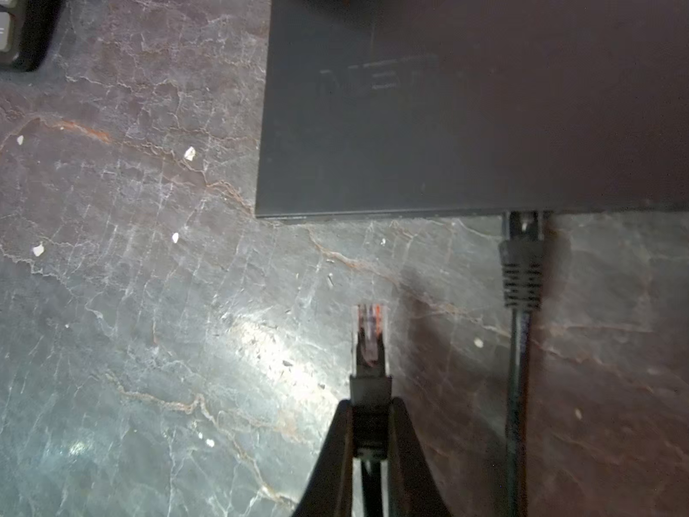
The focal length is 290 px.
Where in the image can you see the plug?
(370, 331)

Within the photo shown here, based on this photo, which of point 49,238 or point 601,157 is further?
point 49,238

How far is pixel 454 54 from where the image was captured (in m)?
0.100

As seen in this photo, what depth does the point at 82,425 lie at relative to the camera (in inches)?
6.51

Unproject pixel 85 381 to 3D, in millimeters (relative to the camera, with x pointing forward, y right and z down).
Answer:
(169, -138, 62)

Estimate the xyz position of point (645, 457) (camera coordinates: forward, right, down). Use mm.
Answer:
(91, 100, 62)

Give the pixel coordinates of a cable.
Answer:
(521,268)

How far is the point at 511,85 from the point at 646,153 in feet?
0.146

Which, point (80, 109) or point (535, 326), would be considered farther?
point (80, 109)

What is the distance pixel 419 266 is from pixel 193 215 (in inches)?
4.75

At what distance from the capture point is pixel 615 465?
9.3cm

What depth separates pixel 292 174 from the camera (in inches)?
4.55

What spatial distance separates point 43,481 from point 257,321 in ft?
0.478

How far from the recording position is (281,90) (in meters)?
0.122

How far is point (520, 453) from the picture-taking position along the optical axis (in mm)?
99

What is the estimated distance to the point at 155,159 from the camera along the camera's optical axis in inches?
6.83

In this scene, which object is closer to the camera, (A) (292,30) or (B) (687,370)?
(B) (687,370)

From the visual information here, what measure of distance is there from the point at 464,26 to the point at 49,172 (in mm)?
254

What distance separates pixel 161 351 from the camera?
156mm
